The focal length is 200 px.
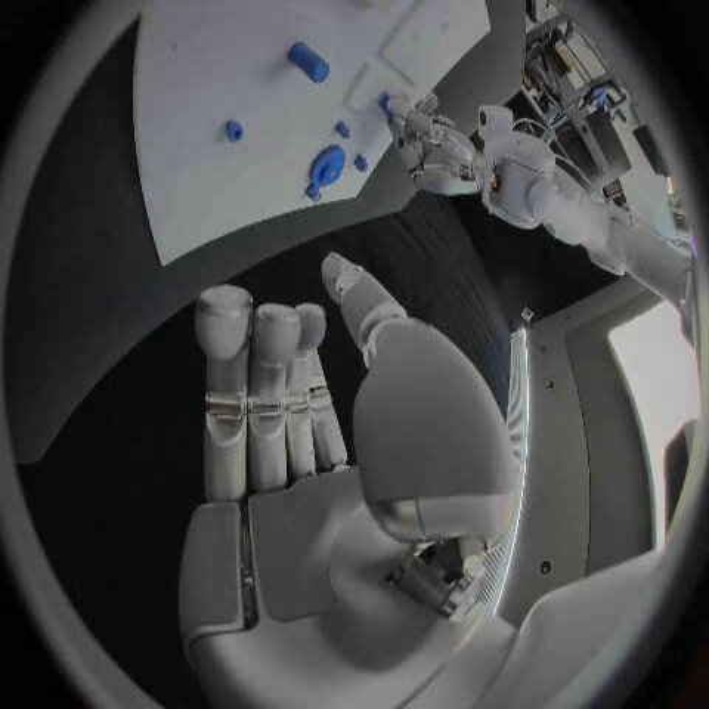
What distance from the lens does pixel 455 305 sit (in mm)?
1355

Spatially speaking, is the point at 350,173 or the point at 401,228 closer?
the point at 350,173

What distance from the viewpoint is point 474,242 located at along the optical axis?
2.431 metres

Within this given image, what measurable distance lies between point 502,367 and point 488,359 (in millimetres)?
449

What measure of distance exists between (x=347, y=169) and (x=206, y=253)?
248 millimetres

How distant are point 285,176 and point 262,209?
0.049 metres

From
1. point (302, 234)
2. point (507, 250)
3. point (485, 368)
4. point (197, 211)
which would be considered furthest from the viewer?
point (507, 250)

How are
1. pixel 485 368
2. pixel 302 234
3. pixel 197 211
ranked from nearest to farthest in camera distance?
pixel 197 211 < pixel 302 234 < pixel 485 368

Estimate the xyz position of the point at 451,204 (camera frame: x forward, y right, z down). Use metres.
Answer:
(2.419, 1.533, -1.782)

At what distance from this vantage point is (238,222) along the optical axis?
216mm

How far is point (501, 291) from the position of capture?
7.657ft

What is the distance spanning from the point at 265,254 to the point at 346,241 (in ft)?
2.096

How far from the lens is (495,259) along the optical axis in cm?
227.6

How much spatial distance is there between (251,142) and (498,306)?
117.18 inches

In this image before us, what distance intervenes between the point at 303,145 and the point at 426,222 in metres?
1.704

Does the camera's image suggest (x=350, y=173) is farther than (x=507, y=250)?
No

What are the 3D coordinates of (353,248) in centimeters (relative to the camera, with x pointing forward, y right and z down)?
(90.7, 2.7, -40.4)

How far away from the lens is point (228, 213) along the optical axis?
0.191 m

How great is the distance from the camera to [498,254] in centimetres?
222.7

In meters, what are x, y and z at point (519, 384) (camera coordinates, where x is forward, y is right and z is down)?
(1.598, 1.765, 0.256)

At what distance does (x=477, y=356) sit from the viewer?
1337 millimetres

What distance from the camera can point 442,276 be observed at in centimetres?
136.1

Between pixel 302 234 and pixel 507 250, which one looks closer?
pixel 302 234
